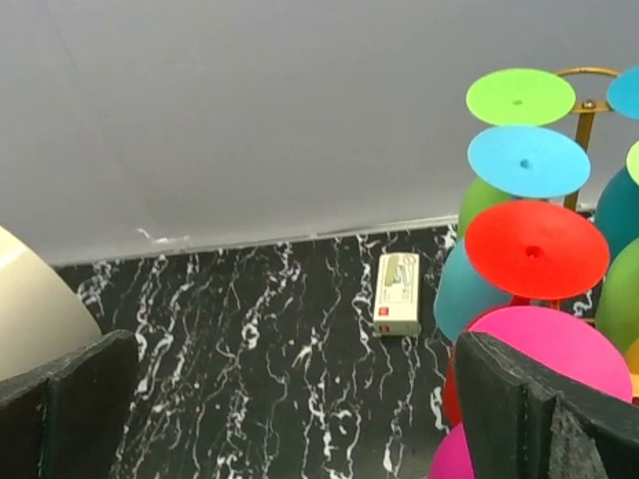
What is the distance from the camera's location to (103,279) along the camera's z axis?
0.893 metres

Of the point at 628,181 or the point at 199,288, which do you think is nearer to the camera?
the point at 628,181

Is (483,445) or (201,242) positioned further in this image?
(201,242)

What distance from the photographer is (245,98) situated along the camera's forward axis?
28.95 inches

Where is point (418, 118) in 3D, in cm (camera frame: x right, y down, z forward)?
(13.2, -16.0, 73.3)

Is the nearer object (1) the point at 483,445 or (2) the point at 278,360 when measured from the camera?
(1) the point at 483,445

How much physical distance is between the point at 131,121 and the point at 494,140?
57.2 cm

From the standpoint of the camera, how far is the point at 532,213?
30.8cm

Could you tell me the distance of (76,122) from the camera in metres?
0.784

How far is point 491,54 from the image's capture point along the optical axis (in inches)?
26.28

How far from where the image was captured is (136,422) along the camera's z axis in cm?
67.5

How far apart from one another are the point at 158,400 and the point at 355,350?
0.265 m

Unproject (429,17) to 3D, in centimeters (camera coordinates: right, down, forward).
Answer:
(12.8, -25.8, 64.4)

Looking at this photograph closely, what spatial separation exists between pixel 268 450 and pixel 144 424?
0.174 metres

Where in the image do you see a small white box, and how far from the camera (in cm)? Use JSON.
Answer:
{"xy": [397, 294], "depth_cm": 68.5}

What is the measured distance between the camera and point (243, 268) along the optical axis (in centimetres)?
83.7

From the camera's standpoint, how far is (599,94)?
0.687 m

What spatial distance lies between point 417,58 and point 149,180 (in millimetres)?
436
